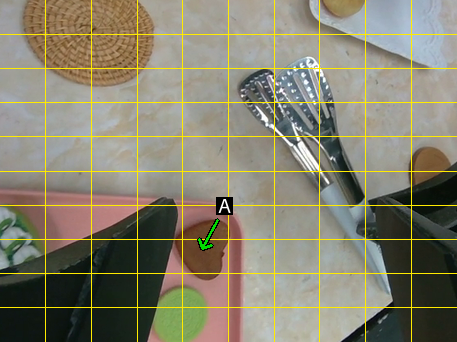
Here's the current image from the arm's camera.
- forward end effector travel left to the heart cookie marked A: 5.6 centimeters
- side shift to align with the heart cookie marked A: left 6.2 centimeters
